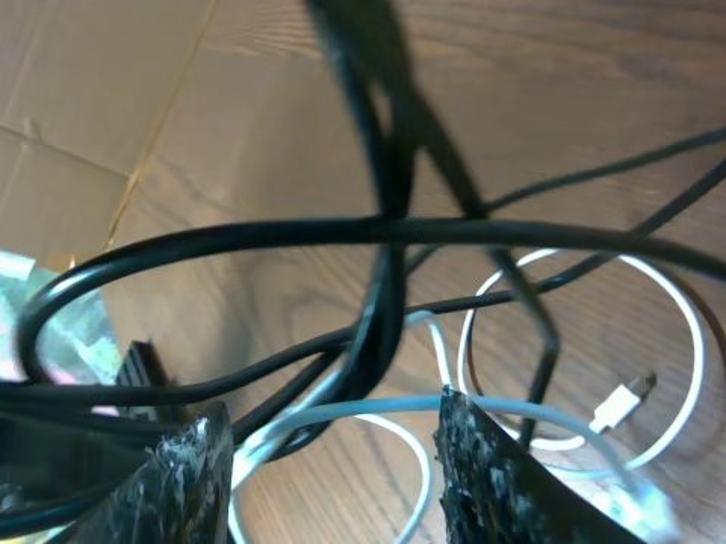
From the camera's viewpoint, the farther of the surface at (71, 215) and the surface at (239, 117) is the surface at (71, 215).
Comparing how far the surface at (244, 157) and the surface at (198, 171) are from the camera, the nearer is the surface at (244, 157).
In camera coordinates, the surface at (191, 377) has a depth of 49 cm.
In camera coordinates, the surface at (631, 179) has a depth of 24 cm.
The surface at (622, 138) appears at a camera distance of 25 cm.
